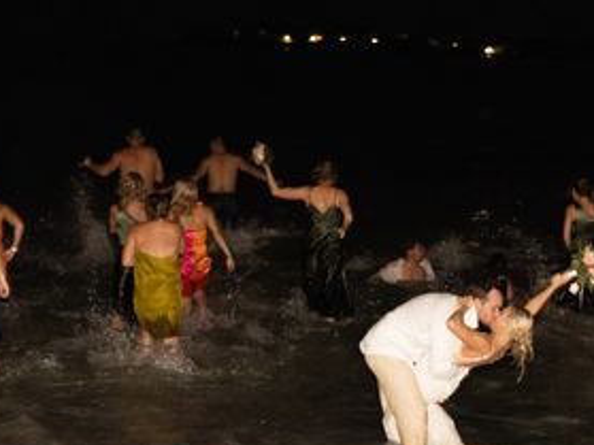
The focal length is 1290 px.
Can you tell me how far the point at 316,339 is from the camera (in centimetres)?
1425

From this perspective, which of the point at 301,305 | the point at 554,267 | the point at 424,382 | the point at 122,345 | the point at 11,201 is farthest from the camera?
the point at 11,201

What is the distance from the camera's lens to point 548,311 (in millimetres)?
15659

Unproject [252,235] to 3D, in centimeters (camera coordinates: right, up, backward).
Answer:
(-79, -22, -2314)

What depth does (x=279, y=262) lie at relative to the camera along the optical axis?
20.0m

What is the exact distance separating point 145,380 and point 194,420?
138 cm

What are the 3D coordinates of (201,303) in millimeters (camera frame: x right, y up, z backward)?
(-1090, -921, -14933)

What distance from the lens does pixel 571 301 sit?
15796 millimetres

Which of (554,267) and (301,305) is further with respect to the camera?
(554,267)

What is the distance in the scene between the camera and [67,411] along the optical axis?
11.3 m

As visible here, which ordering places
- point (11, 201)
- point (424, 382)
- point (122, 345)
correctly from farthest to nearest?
1. point (11, 201)
2. point (122, 345)
3. point (424, 382)

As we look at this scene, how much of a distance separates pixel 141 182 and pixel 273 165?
35.0m

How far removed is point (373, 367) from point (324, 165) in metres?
5.28

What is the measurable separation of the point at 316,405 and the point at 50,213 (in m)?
16.4

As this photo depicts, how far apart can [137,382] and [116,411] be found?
96 cm

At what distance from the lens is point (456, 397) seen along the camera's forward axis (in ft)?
39.7

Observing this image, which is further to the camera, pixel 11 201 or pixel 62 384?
pixel 11 201

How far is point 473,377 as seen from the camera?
1284cm

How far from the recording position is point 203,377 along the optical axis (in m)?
12.4

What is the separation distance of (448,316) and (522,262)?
41.3 ft

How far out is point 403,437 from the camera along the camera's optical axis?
31.7 feet

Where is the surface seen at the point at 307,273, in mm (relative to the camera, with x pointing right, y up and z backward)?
(127, -586, -14929)

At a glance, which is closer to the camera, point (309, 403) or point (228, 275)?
point (309, 403)
